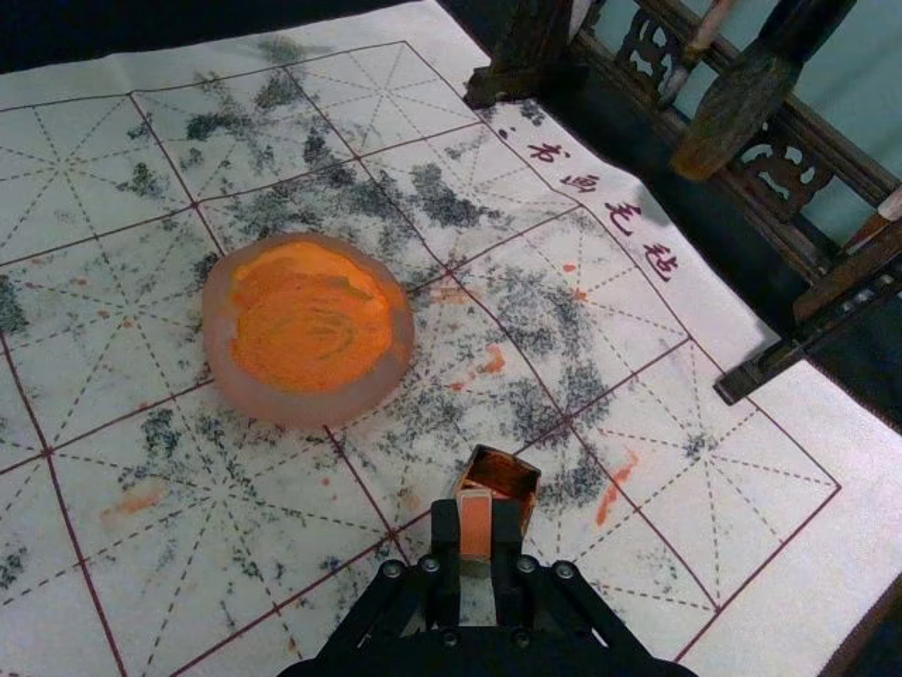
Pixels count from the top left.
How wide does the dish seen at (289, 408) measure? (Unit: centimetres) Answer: around 9.3 centimeters
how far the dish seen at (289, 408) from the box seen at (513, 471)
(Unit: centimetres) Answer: around 9.5 centimeters
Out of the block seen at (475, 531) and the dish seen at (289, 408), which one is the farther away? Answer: the dish
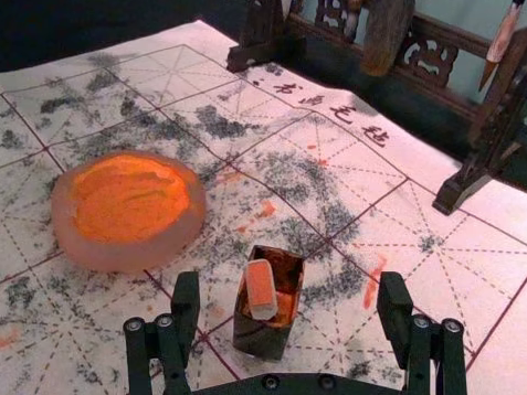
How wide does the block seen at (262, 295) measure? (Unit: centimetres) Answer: around 1.1 centimeters
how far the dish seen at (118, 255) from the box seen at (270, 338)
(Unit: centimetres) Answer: around 10.1 centimeters
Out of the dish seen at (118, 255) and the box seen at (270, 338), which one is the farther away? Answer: the dish
